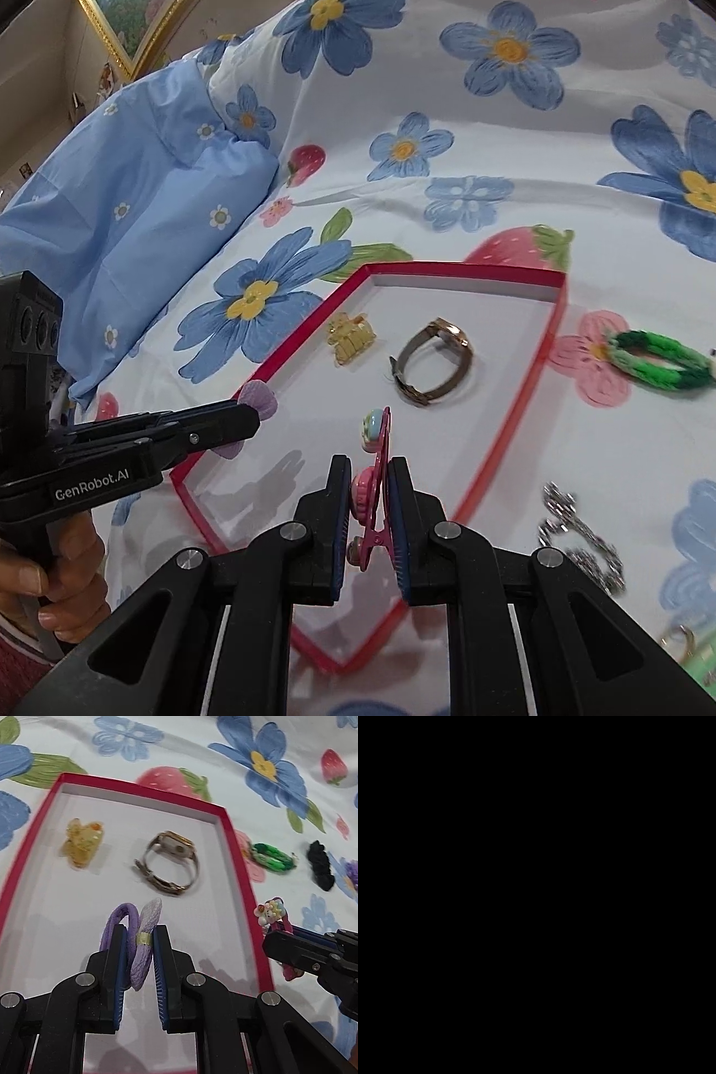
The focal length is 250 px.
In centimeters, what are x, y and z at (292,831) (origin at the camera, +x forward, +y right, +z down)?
(39.6, 20.5, -10.6)

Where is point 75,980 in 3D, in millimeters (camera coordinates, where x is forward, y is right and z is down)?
(79, -36, 31)

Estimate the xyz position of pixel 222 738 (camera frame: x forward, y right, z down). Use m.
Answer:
(0.432, 0.104, -0.318)

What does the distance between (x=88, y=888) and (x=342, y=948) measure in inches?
8.24

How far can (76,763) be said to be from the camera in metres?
0.276

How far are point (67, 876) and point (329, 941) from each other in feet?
0.708

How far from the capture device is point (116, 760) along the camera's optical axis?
313 mm

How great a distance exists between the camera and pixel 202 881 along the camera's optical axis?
260mm

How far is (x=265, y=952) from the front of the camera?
0.498 feet

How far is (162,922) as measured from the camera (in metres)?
0.215

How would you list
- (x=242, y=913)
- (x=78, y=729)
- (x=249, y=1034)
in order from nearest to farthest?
1. (x=249, y=1034)
2. (x=242, y=913)
3. (x=78, y=729)

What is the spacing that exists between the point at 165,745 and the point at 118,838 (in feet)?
0.701

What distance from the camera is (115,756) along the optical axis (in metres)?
0.316

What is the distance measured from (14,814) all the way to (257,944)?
0.877ft

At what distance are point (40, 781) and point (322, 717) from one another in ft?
2.249

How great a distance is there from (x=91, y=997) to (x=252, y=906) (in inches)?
7.31

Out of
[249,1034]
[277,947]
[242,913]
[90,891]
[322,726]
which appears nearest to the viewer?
[249,1034]

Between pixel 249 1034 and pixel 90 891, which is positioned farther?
pixel 90 891

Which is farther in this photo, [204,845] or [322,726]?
[322,726]

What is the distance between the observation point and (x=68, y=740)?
0.919ft

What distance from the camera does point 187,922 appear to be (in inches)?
8.84

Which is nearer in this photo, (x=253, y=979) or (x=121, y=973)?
(x=121, y=973)

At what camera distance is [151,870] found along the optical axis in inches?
9.37
